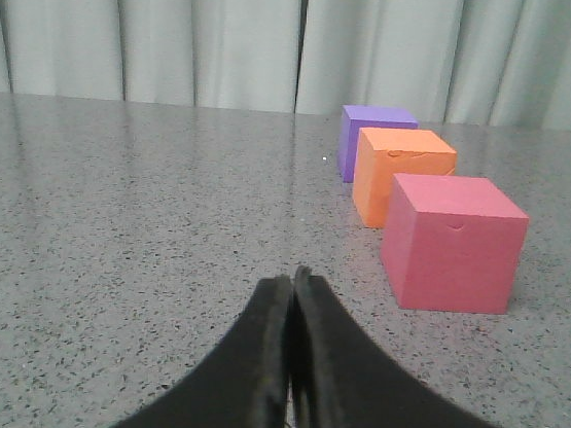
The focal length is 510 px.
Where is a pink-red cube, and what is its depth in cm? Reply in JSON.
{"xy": [456, 230], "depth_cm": 26.7}
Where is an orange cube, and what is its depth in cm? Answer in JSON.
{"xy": [387, 151], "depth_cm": 35.8}
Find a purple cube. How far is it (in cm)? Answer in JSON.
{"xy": [357, 115], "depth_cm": 45.8}
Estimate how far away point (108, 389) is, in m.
0.217
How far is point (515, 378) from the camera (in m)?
0.241
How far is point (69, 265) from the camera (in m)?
0.304
